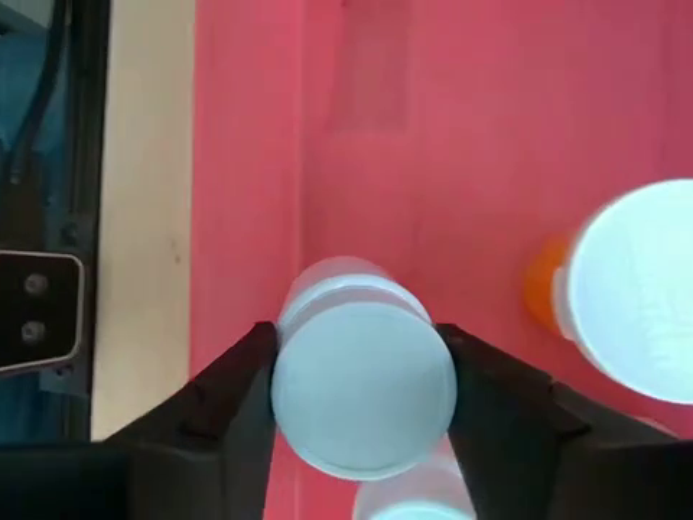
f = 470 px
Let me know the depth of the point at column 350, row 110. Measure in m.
~0.180 m.
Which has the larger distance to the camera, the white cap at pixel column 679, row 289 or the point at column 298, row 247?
The point at column 298, row 247.
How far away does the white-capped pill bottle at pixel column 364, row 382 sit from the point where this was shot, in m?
~0.087 m.
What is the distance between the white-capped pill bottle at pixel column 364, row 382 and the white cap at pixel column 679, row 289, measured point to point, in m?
~0.065 m.
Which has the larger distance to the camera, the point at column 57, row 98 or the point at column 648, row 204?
The point at column 57, row 98.
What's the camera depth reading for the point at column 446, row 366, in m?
~0.087 m.
